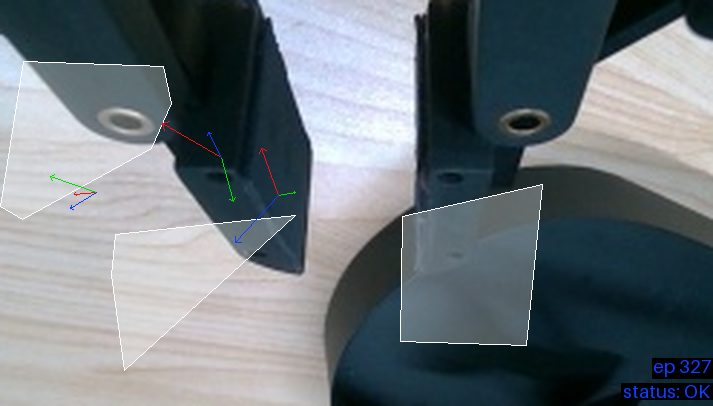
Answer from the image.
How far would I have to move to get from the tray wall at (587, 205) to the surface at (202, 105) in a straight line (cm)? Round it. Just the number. 14
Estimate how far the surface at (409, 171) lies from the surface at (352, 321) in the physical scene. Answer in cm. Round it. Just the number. 5
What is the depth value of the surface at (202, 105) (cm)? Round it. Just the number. 8
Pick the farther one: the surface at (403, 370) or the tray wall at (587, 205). surface at (403, 370)
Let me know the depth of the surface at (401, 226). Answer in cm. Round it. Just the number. 21
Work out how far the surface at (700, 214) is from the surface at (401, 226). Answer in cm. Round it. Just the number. 12
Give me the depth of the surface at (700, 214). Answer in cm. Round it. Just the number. 23
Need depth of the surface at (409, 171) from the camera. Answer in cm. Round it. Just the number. 20
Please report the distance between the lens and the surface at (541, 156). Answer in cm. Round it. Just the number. 21
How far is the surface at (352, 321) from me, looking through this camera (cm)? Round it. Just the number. 20
